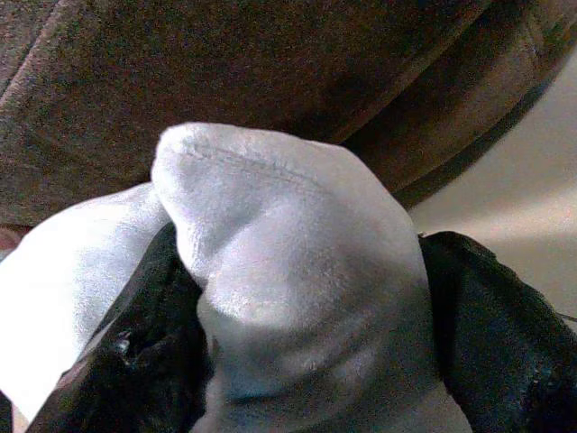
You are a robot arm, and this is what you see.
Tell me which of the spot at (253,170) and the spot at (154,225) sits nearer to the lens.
spot at (253,170)
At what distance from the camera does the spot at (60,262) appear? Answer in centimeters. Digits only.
9
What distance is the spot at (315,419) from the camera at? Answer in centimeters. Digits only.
7
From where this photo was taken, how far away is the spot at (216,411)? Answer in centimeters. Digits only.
8
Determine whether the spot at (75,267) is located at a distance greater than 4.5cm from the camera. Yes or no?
yes
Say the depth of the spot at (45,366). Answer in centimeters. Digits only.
9
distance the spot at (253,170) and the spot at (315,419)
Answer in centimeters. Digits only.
5
